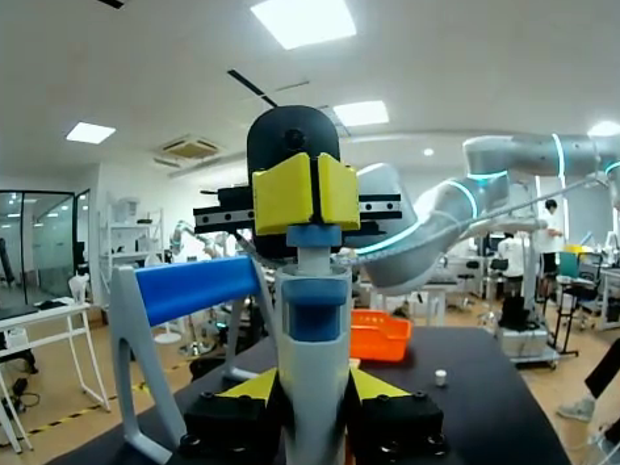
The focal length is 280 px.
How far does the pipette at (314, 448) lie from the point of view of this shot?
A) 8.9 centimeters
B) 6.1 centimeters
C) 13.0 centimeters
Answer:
A
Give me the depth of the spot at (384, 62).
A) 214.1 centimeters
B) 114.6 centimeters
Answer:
A
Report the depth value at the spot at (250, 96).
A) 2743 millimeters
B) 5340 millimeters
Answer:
A
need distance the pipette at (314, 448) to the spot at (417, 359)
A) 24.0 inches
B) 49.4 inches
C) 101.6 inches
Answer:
A
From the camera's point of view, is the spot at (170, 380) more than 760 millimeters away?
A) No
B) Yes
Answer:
B
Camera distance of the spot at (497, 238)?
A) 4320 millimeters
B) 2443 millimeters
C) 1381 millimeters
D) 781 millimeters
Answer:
A
